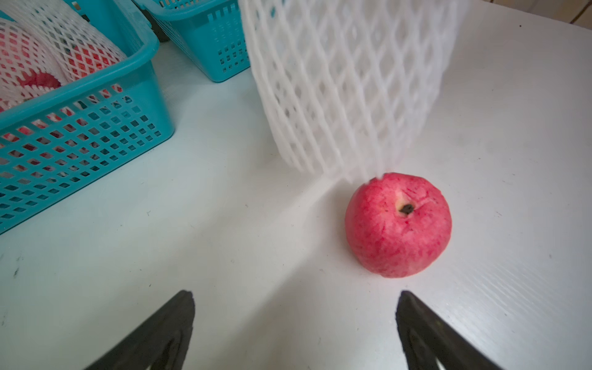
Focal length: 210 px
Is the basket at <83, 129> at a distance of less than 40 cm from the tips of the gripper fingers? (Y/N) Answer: Y
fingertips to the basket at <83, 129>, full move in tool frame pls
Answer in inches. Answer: Left 7.9 in, then up 1.7 in, then forward 5.3 in
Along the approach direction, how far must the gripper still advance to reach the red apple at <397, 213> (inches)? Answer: About 2.2 in
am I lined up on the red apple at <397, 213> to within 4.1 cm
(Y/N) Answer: N
